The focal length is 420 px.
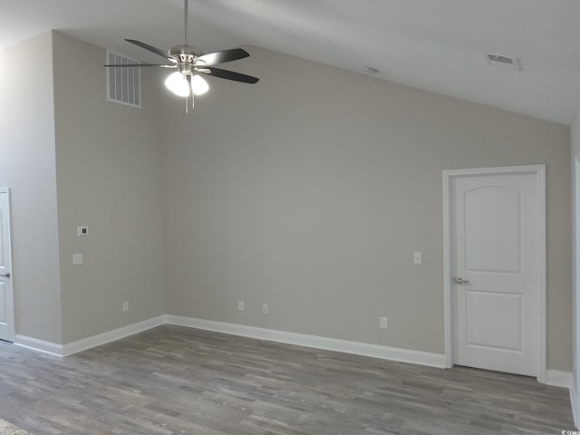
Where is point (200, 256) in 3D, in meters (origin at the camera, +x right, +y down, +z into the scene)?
(-1.24, 0.53, 5.75)

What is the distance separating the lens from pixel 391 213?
448 centimetres

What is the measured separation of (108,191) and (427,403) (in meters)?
4.35

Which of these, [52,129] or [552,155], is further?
[52,129]

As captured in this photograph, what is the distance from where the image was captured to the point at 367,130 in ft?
15.0

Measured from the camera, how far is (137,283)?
5.69 meters

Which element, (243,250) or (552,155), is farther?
(243,250)

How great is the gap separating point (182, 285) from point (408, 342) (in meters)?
3.19

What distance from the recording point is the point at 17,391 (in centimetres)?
386

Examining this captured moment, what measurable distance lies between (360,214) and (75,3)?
3470mm

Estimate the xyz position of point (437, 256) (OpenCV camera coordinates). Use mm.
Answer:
(1516, 406, 4277)

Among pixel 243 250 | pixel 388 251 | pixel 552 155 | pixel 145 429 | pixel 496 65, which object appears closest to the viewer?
pixel 496 65

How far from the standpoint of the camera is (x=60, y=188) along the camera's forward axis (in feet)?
15.4

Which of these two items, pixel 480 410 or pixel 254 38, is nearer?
pixel 480 410

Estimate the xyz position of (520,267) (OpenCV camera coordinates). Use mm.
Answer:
(2216, 483, 3990)

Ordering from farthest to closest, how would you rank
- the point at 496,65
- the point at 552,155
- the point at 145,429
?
1. the point at 552,155
2. the point at 145,429
3. the point at 496,65

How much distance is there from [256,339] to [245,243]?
48.4 inches

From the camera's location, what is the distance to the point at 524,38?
187cm

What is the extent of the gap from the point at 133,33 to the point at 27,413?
388cm

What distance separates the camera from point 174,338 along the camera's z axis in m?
5.37

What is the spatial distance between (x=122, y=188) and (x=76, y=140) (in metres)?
0.85

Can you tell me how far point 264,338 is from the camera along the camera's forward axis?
5266 millimetres

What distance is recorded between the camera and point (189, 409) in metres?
3.48
